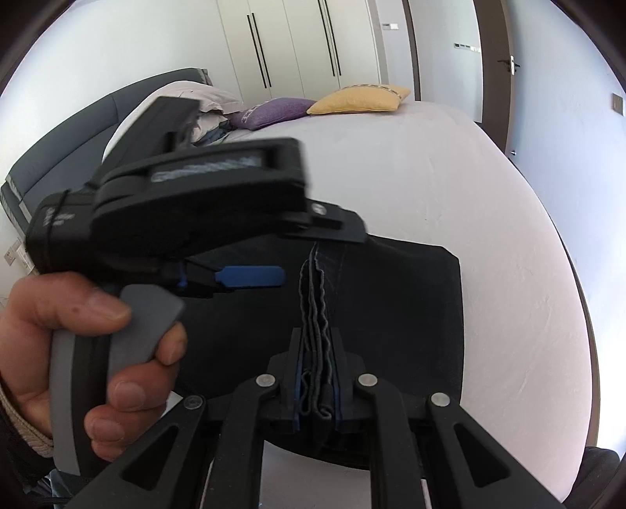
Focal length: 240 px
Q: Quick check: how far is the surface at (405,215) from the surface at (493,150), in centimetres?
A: Roughly 50 cm
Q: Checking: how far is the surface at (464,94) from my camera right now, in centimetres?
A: Roughly 214 cm
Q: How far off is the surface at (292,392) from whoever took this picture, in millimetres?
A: Roughly 76 mm
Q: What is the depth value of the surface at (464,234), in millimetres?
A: Roughly 301 mm
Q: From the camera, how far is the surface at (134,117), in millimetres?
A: Roughly 653 mm
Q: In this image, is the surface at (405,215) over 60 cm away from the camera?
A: No
